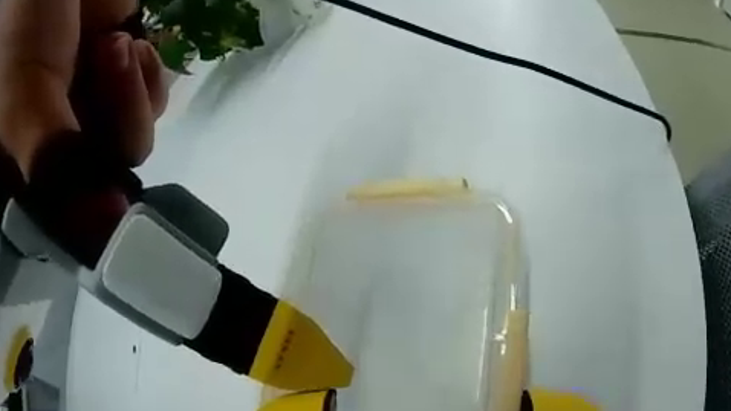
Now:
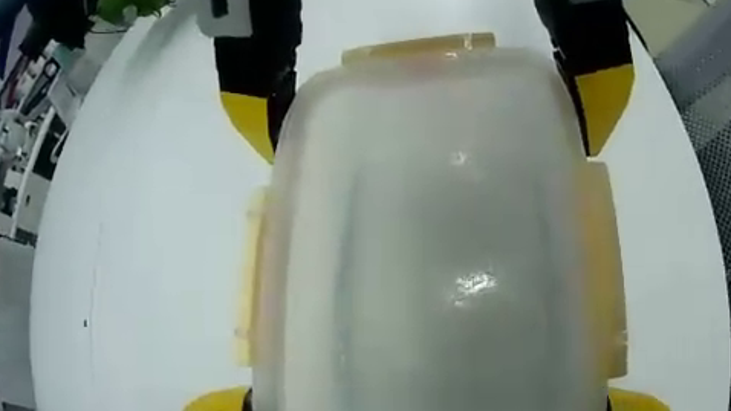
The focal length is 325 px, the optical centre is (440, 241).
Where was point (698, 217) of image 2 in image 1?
[685, 377]
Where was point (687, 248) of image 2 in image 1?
[664, 408]
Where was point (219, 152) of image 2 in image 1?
[266, 247]
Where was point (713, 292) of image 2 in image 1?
out of view
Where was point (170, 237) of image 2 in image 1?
hidden
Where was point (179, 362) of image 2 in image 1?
out of view
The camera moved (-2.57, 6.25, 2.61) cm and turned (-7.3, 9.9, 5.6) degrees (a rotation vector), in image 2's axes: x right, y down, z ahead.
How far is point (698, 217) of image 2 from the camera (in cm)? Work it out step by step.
Same point in image 1: (685, 377)
Lens distortion: too large to triangulate
Depth ≈ 14.6 cm
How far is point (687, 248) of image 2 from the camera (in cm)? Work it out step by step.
Same point in image 1: (664, 408)
Lens distortion: too large to triangulate
Depth ≈ 14.3 cm
